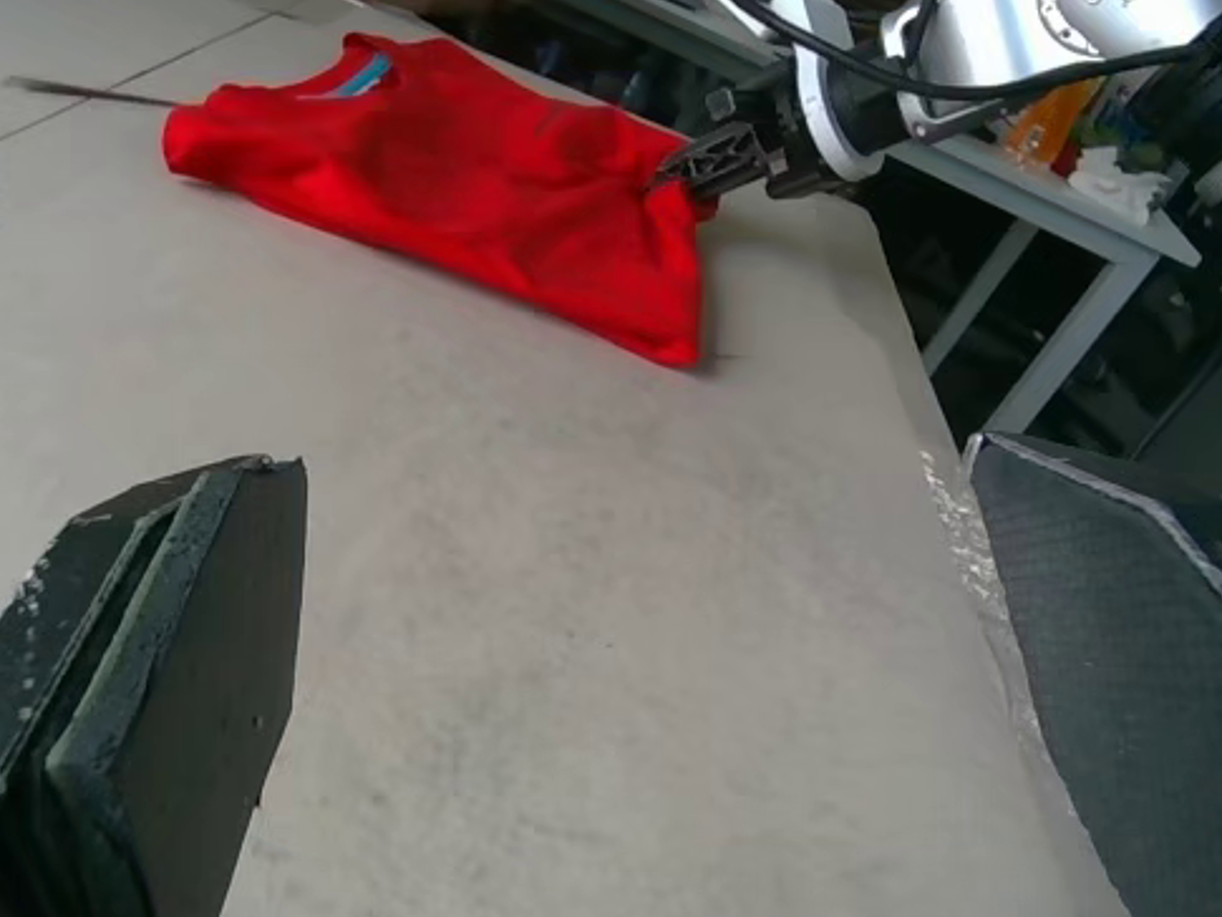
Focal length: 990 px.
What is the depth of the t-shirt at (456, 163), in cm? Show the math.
Physical span ≈ 22.4 cm
Endpoints: (264, 88), (696, 257)
Apparent span = √((696 - 264)² + (257 - 88)²) = 464 px
Distance = focal length · physical span / apparent span = 990 · 22.4 / 464 = 47.8 cm
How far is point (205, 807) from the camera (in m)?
0.072
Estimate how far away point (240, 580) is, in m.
0.080
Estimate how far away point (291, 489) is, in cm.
9.8
